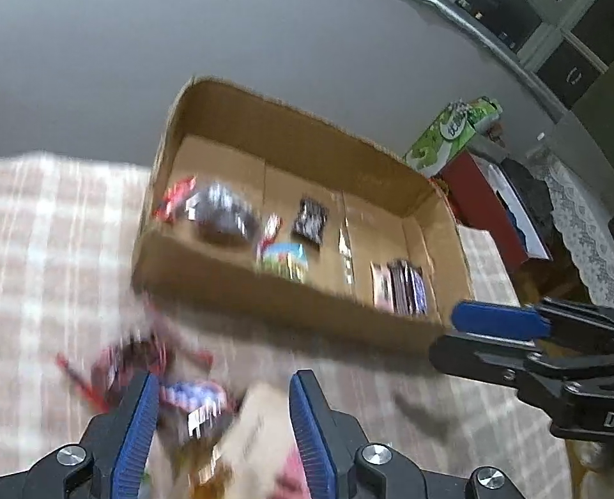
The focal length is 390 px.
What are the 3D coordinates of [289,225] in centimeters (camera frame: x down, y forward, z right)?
(-1.9, 32.2, -1.4)

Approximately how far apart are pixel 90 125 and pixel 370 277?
2.031 ft

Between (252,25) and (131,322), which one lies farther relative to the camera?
(252,25)

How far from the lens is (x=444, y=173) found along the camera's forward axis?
0.940m

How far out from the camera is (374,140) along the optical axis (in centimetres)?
94.8

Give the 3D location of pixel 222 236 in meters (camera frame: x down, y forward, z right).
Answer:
(-0.009, 0.266, -0.058)

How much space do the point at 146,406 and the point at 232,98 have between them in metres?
0.267

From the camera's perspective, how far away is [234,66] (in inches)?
26.03

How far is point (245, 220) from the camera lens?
26.1 cm

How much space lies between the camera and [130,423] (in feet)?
0.271

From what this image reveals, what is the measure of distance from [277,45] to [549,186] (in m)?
1.014

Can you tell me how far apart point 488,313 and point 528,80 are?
980 mm

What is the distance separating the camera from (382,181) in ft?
1.240

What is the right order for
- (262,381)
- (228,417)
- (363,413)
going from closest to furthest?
(228,417)
(262,381)
(363,413)

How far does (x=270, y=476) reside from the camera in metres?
0.165

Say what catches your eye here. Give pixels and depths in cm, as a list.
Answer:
- red box (480, 199): 85.3 cm
- shallow cardboard box (269, 294): 22.7 cm
- green carton (454, 128): 89.9 cm

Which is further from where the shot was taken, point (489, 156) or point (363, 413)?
point (489, 156)

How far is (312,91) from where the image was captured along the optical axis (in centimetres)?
76.8
